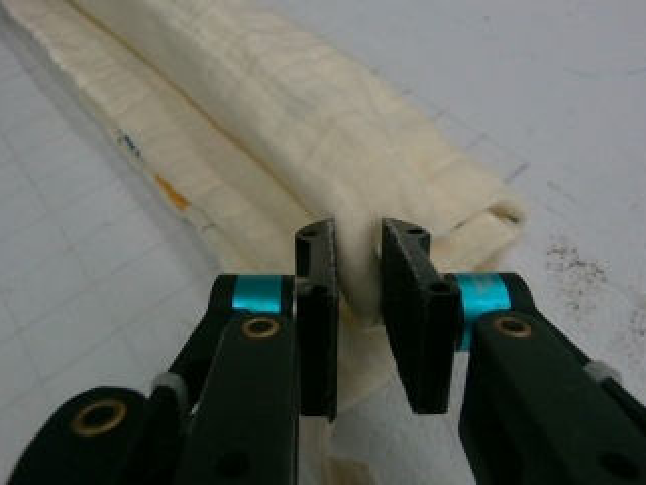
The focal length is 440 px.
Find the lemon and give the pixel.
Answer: Lemon not visible.
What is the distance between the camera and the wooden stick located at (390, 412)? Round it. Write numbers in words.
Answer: Not in this picture.
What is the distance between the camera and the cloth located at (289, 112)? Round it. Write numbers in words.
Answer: Five inches.
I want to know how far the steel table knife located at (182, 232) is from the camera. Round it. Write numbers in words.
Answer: Steel table knife not found.
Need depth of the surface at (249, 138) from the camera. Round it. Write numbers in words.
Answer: Six inches.
